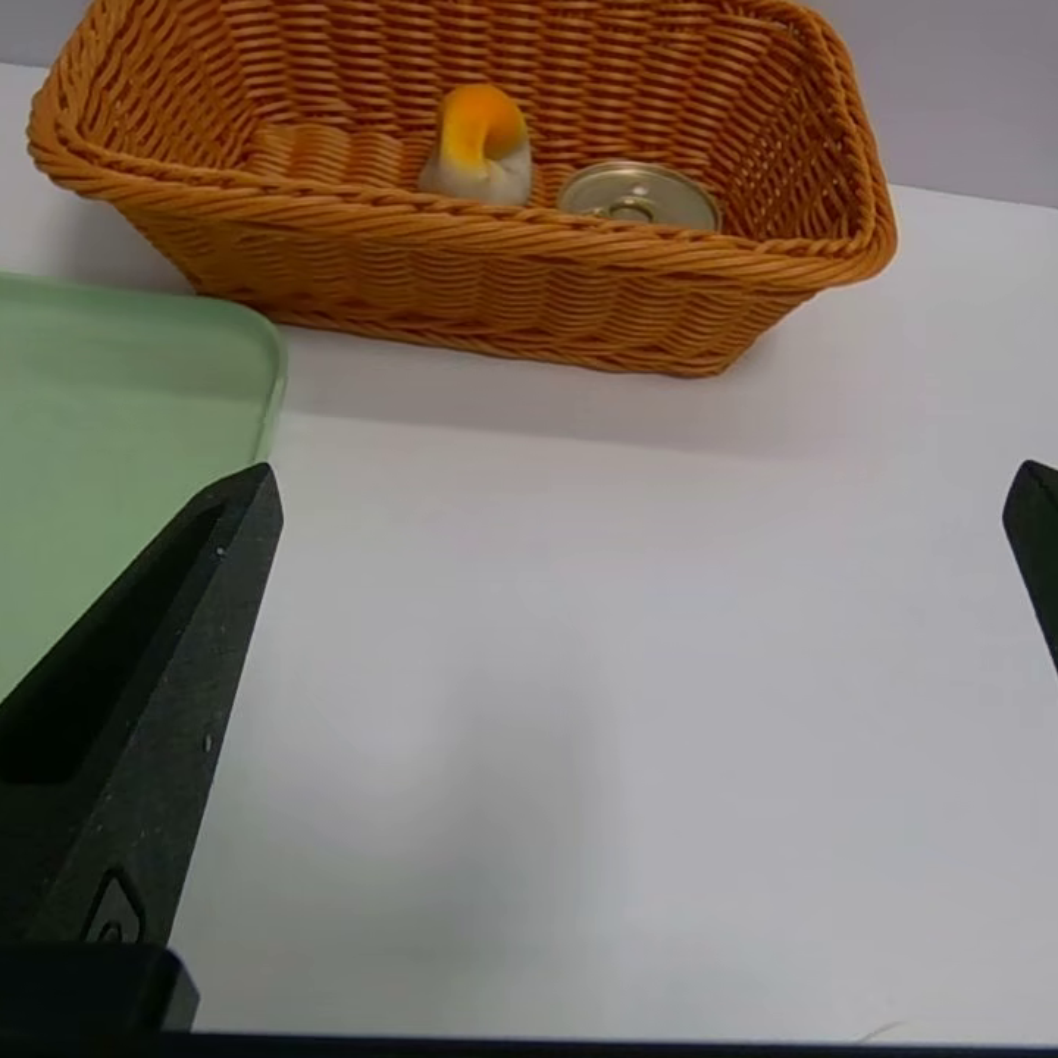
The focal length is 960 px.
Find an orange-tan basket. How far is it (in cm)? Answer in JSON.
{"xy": [232, 112], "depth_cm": 43.0}
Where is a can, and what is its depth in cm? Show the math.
Location: (638, 193)
Edge pixels: (565, 183), (715, 202)
Size in the image = sqrt((715 - 565)**2 + (202 - 183)**2) = 151 px
True size ~ 6.3 cm
Depth = focal length * true size / size in the image = 960 * 6.3 / 151 = 40.1 cm
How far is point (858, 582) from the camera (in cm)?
35.3
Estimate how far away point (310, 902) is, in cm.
25.7
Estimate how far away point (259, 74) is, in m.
0.433
